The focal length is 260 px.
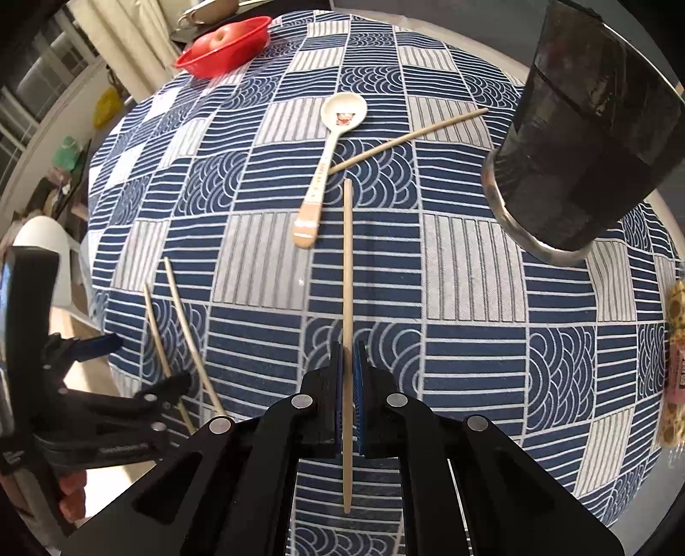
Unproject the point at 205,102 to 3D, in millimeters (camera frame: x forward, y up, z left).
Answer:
(264, 250, 187)

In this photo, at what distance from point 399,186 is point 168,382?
20.9 centimetres

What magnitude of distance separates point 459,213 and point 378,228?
6.0cm

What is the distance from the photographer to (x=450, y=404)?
0.445 feet

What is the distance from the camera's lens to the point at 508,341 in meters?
0.140

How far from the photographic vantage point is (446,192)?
0.571ft

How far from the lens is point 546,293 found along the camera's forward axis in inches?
5.62

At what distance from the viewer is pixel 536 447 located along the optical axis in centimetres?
11.5

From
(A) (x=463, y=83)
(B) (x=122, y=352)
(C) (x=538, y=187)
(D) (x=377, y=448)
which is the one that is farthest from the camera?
(A) (x=463, y=83)

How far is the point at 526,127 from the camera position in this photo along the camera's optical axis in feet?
0.332

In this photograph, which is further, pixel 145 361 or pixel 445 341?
pixel 145 361

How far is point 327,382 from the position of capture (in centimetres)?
9.3

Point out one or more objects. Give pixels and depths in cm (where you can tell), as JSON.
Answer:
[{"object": "blue-and-white patterned tablecloth", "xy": [471, 278], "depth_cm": 15.5}, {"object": "apple", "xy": [228, 34]}, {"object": "pale wooden chopstick", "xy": [348, 265]}]

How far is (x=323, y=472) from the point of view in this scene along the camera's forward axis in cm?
13.4

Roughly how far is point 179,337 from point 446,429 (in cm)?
18.8

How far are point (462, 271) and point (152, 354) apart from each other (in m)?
0.244

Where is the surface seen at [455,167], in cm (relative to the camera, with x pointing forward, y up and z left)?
(17.9, 9.2, -9.0)

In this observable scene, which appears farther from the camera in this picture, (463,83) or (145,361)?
(463,83)
